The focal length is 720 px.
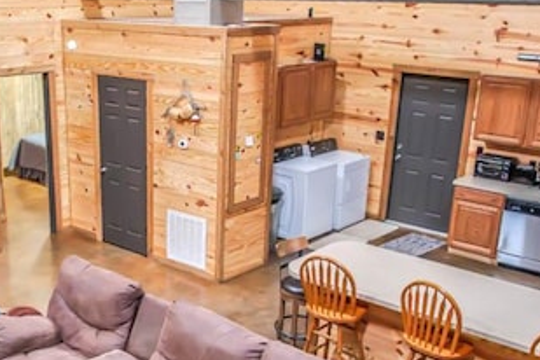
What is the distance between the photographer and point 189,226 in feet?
25.0

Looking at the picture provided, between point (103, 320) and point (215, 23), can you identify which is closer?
point (103, 320)

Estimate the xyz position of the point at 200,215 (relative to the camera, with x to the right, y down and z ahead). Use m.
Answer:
(-0.74, 0.38, 7.51)

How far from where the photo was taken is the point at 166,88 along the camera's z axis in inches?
296

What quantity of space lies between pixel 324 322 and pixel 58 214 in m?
4.50

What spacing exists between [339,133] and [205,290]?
3.54 m

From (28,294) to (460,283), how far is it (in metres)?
4.05

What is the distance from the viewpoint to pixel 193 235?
762 centimetres

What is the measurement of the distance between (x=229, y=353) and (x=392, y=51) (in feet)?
19.2

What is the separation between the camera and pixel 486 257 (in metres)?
8.41

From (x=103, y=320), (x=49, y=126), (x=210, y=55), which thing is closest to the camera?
(x=103, y=320)

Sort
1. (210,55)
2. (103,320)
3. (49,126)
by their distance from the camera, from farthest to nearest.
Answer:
(49,126)
(210,55)
(103,320)

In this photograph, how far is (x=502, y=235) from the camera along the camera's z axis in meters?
8.25

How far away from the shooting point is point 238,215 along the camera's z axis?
7.54 metres

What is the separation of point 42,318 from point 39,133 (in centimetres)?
678

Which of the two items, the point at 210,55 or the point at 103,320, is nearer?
the point at 103,320

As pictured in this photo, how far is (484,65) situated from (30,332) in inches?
234

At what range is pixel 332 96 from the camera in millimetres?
9618

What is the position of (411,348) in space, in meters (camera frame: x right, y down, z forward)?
(0.93, 1.13, 4.91)

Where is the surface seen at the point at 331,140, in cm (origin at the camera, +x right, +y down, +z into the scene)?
(78, -51, 982)

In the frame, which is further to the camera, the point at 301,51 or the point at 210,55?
the point at 301,51

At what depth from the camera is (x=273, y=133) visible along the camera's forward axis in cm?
773

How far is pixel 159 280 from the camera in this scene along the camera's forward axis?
7.49 meters
